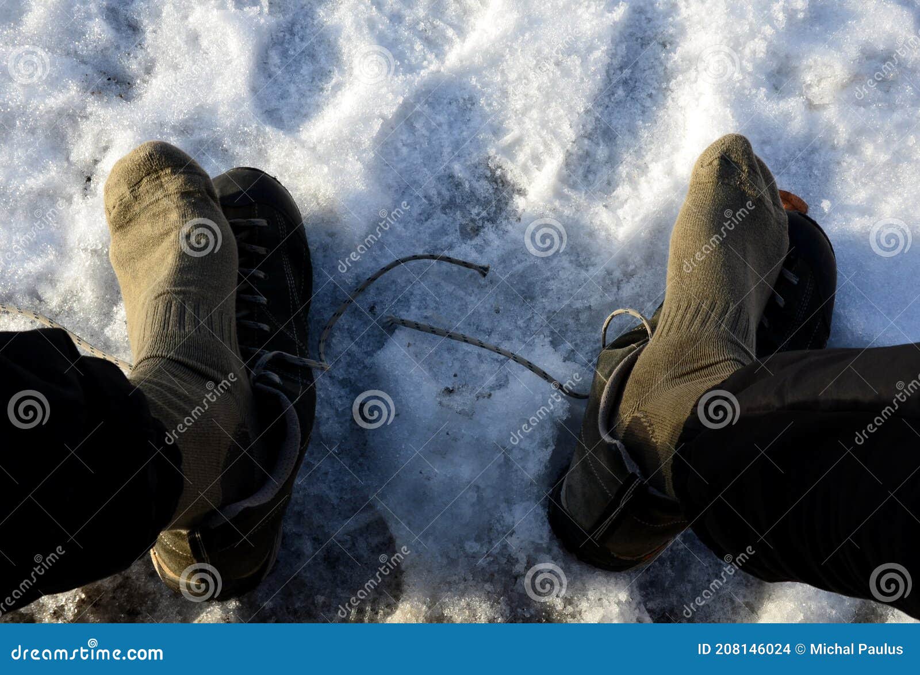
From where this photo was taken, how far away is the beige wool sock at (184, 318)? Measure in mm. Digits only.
555
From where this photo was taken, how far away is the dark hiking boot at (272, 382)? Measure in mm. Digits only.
566
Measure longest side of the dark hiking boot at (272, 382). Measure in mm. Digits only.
286
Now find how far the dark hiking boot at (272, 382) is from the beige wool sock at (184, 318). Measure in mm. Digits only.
71
